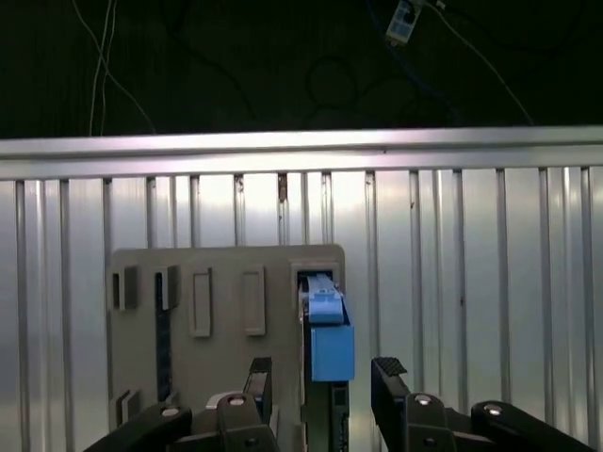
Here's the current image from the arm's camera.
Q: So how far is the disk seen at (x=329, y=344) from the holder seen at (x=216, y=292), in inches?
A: 6.8 inches.
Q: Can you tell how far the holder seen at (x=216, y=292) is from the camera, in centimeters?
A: 32.8 centimeters.
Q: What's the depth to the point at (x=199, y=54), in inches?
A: 45.7 inches.
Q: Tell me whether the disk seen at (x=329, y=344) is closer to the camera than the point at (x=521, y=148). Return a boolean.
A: True
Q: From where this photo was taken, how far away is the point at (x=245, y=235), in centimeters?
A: 33.8 centimeters.
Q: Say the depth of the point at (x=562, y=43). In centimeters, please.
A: 116.8 centimeters.
